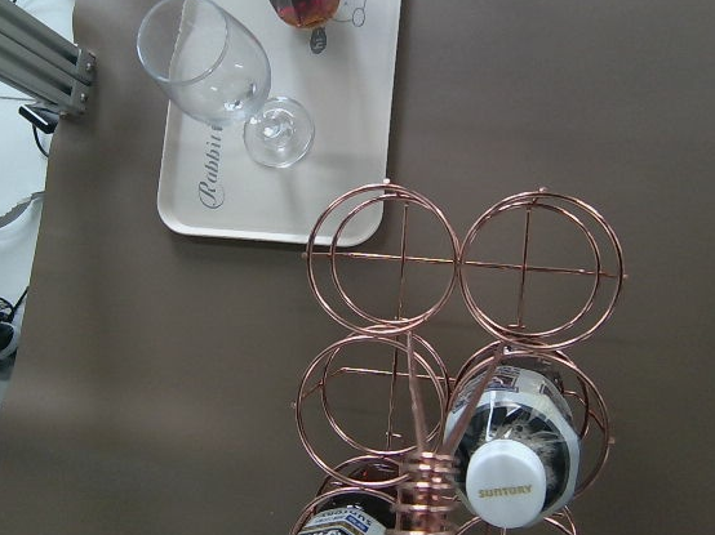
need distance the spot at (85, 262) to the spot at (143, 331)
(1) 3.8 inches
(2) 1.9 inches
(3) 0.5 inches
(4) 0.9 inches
1

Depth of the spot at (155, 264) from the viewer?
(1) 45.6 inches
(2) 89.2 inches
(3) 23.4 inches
3

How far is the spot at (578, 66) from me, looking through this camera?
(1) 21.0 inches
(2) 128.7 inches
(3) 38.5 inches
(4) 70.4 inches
1

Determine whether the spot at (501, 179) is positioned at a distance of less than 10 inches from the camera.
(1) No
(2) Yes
1

